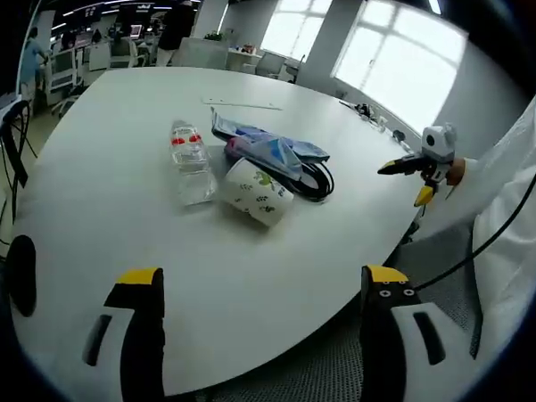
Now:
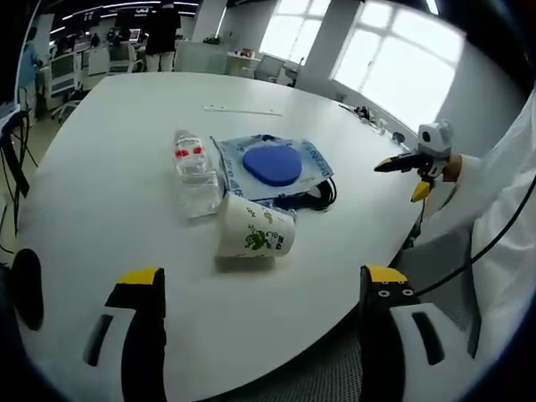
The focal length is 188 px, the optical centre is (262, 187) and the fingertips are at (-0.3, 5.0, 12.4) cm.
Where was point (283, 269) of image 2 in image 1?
[280, 257]
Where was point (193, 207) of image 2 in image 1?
[189, 194]
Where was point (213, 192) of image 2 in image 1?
[208, 180]
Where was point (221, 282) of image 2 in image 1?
[218, 268]
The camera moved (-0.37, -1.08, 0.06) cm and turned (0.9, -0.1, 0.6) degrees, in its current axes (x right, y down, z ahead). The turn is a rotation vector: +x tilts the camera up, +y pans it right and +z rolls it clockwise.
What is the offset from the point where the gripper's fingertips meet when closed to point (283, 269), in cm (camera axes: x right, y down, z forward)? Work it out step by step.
In image 1: (280, 257)
Lens distortion: small
With the camera's turn undone = (280, 257) rotated by (-0.9, 0.1, -0.6) degrees = (281, 260)
Shift in y = 260 − 269 = -9 px, too small to triangulate
Depth ≈ 22.2 cm
Right of the camera ≈ 2.6 cm
Down from the camera ≈ 10.4 cm
Offset = (right, down, depth) − fingertips = (2.6, 10.4, 22.2) − (-0.3, 5.0, 12.4) = (2.9, 5.4, 9.8) cm
If I closed now, would that point be between the fingertips? no
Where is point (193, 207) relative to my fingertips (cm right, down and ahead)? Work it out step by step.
In image 1: (189, 194)
Lens distortion: small
With the camera's turn undone = (189, 194) rotated by (-0.9, 0.1, -0.6) degrees = (189, 198)
Shift in y = 198 − 207 = -9 px, too small to triangulate
Depth ≈ 23.6 cm
Right of the camera ≈ -9.1 cm
Down from the camera ≈ 2.6 cm
Offset = (right, down, depth) − fingertips = (-9.1, 2.6, 23.6) − (-0.3, 5.0, 12.4) = (-8.8, -2.4, 11.2) cm
If I closed now, would that point be between the fingertips? no
